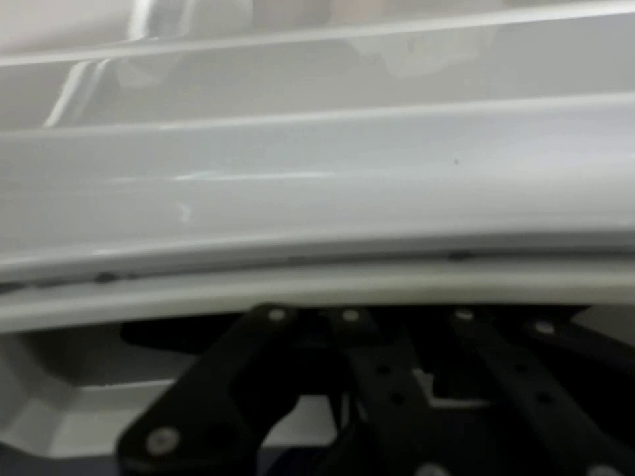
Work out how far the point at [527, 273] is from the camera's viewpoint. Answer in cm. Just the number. 12.5
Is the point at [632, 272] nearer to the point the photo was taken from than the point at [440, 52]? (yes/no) Yes.
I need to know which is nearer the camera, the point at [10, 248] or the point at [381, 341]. point at [381, 341]
